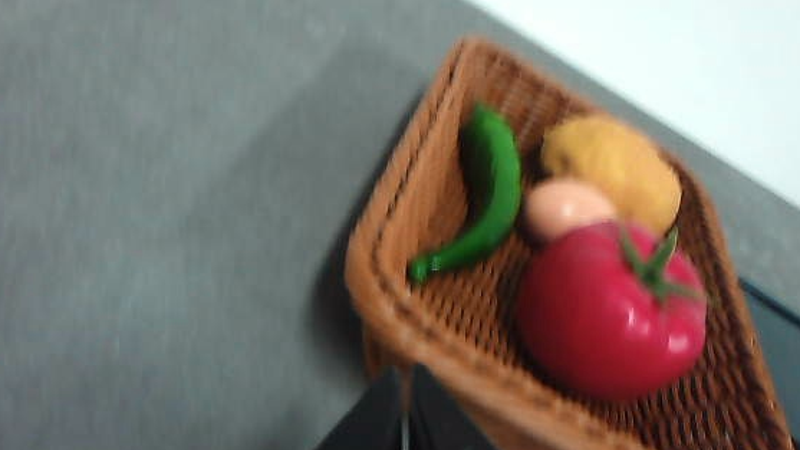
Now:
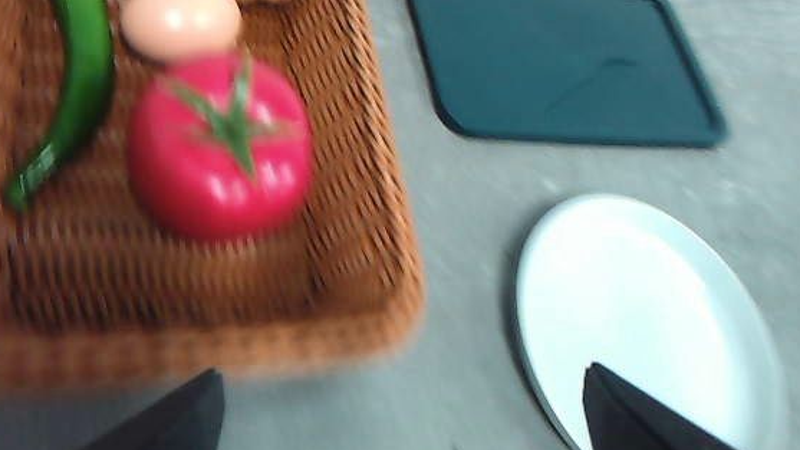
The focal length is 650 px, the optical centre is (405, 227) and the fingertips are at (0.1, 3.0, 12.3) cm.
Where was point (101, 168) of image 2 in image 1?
[475, 290]
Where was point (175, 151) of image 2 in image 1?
[596, 272]
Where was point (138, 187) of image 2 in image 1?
[510, 314]
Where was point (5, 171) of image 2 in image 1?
[414, 252]
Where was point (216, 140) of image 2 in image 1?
[634, 278]
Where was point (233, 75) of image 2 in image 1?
[652, 242]
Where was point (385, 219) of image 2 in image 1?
[763, 434]
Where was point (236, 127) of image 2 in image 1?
[655, 275]
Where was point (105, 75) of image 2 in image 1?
[507, 227]
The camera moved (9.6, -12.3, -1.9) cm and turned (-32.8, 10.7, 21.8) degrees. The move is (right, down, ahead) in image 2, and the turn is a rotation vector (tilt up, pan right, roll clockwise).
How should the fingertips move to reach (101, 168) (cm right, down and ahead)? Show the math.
In image 1: (475, 290)
Lens distortion: small
With the camera's turn undone = (475, 290) rotated by (32.8, -10.7, -21.8) degrees = (296, -109)
Parallax in y = -109 - 168 = -277 px
Pixels from centre = -109 - 227 = -336 px
Depth = (focal length * move down - pixels from centre * move ahead) / parallax = (650 * (-12.3) - (-336) * (-1.9)) / (-277) = (-7995 - 638.4) / (-277) = -8633.4 / (-277) = 31.2 cm
Right of the camera = (x - centre x) * depth / focal length = (101 - 405) * 31.2 / 650 = -14.6 cm
Down from the camera = (y - centre y) * depth / focal length = (168 - 227) * 31.2 / 650 = -2.8 cm
From the fingertips = (right, down, depth) - fingertips = (-14.6, -2.8, 31.2) - (0.1, 3.0, 12.3) = (-14.7, -5.8, 18.9) cm
Between the fingers? no
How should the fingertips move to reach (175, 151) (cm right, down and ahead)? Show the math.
In image 1: (596, 272)
Lens distortion: small
With the camera's turn undone = (596, 272) rotated by (32.8, -10.7, -21.8) degrees = (415, -181)
Parallax in y = -181 - 151 = -332 px
Pixels from centre = -181 - 227 = -408 px
Depth = (focal length * move down - pixels from centre * move ahead) / parallax = (650 * (-12.3) - (-408) * (-1.9)) / (-332) = (-7995 - 775.2) / (-332) = -8770.2 / (-332) = 26.4 cm
Right of the camera = (x - centre x) * depth / focal length = (175 - 405) * 26.4 / 650 = -9.3 cm
Down from the camera = (y - centre y) * depth / focal length = (151 - 227) * 26.4 / 650 = -3.1 cm
From the fingertips = (right, down, depth) - fingertips = (-9.3, -3.1, 26.4) - (0.1, 3.0, 12.3) = (-9.4, -6.1, 14.1) cm
Between the fingers? no
